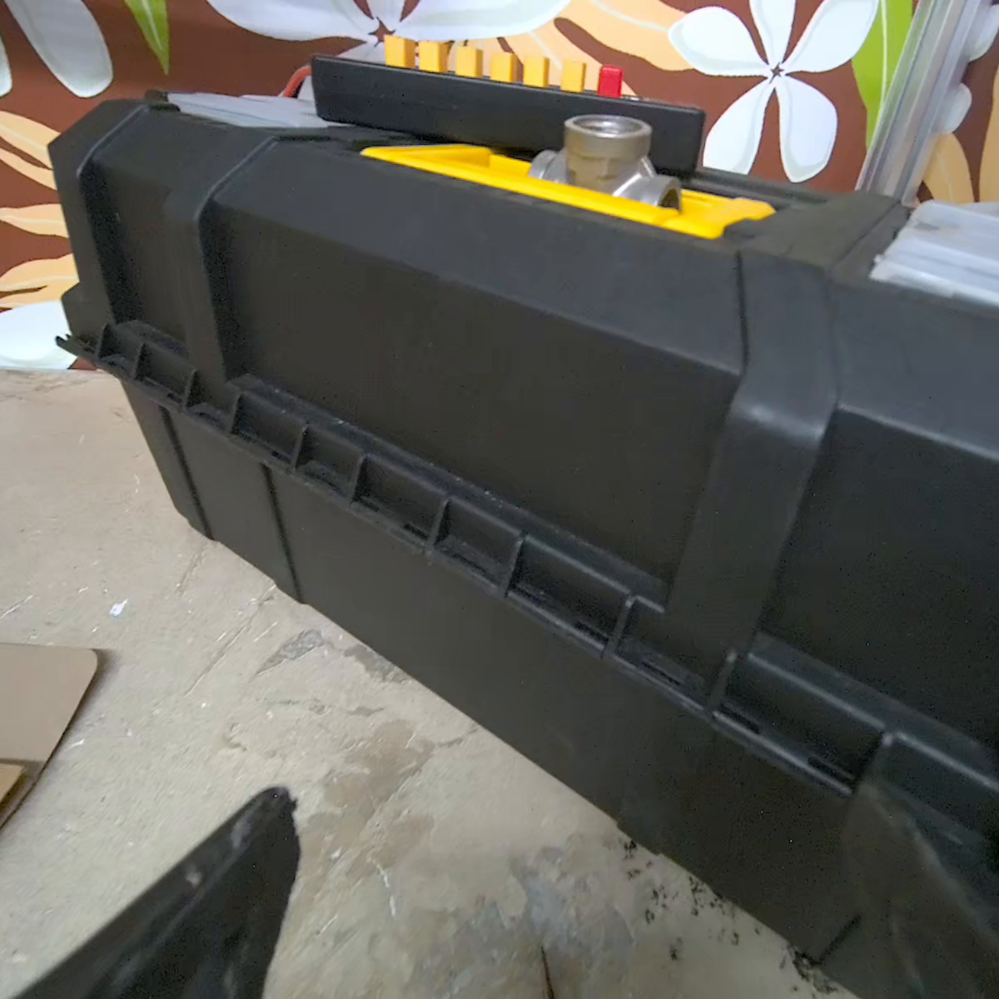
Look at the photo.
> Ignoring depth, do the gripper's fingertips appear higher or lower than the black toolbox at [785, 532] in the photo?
The gripper's fingertips are lower in the photo.
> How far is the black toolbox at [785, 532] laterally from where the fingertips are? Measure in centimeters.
Lining my fingers up with the black toolbox at [785, 532] takes a sideways move of 4.2 cm right.
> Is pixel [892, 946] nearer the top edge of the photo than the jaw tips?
No.
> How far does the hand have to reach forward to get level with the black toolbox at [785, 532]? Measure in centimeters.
Looking down the gripper's axis, the fingertips are behind the black toolbox at [785, 532] by 3.3 cm.
